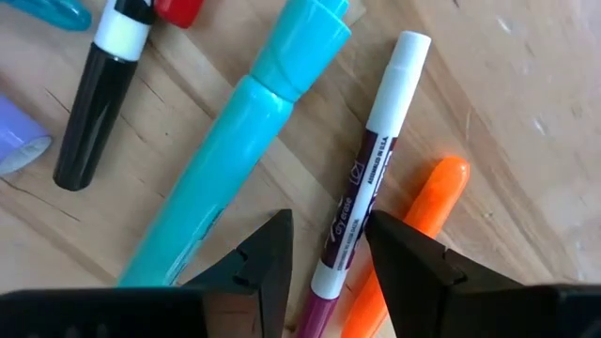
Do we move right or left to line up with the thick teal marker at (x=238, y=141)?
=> left
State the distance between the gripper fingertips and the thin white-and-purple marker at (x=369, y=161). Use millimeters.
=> 33
